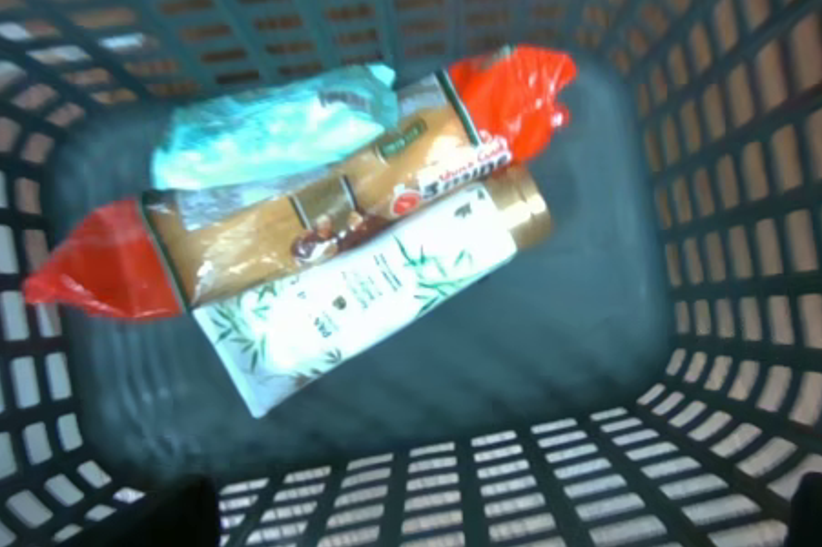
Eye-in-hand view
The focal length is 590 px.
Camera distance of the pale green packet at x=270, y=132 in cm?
31.1
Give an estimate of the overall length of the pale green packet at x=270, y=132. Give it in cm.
13.2
